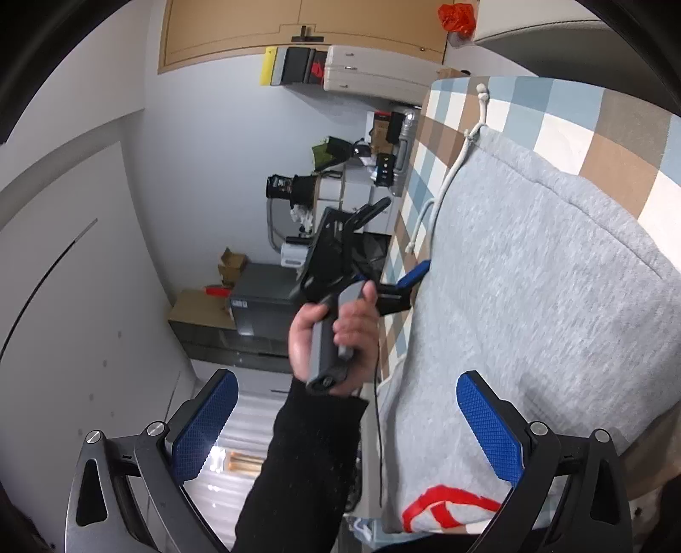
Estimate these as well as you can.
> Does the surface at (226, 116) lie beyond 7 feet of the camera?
Nope.
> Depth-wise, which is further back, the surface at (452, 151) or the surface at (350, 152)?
The farther one is the surface at (350, 152).
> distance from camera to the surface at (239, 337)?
The surface at (239, 337) sits about 7.6 feet away.
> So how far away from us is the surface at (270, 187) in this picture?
The surface at (270, 187) sits about 4.7 feet away.
